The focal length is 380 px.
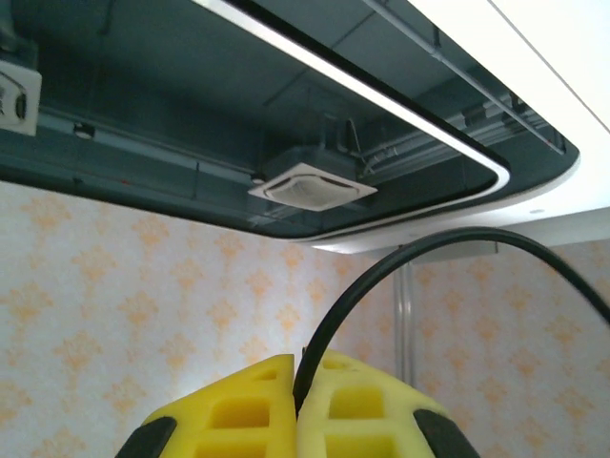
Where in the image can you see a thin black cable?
[400, 258]

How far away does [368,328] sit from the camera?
872 mm

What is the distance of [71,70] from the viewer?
2.876 meters

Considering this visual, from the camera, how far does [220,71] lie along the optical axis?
306.8cm

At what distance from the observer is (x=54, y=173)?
3.298 metres

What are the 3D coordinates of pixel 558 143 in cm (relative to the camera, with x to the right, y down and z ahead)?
(196.7, -65.8, 283.4)

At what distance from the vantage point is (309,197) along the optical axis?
12.376ft

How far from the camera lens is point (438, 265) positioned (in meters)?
0.898

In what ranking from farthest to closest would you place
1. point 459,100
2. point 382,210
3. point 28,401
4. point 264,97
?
point 382,210
point 264,97
point 459,100
point 28,401

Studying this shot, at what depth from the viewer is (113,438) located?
52.6 cm

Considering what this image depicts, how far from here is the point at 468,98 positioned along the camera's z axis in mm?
2780

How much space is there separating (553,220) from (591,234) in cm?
33.8

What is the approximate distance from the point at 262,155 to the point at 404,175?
4.786 ft

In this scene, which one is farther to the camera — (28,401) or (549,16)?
(549,16)

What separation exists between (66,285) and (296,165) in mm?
2763

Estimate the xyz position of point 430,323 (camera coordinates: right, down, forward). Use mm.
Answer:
(310, 224, 892)

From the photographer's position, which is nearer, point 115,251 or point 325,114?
point 115,251

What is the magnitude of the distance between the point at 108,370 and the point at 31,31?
3138 mm
